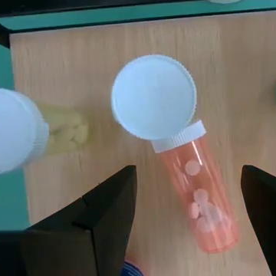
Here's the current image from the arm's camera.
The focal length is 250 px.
How distant is the yellow bottle at (0, 131) from the gripper fingertips, in cm? 7.3 centimeters.
